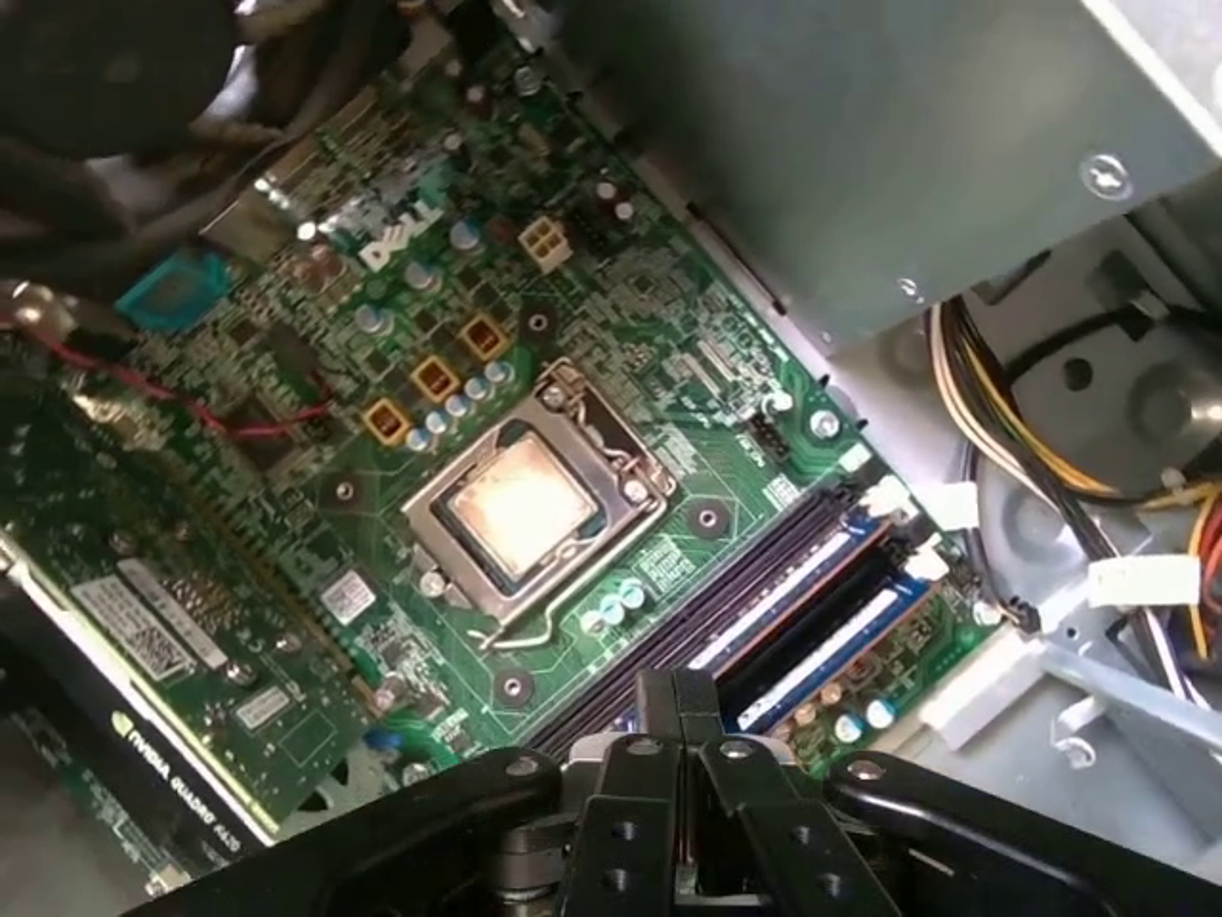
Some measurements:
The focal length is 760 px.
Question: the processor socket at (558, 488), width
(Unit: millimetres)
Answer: 70

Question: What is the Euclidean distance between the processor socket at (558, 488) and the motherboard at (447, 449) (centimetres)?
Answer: 3.4

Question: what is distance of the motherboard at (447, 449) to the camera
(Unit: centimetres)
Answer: 21.7

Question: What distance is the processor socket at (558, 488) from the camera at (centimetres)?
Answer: 21.5

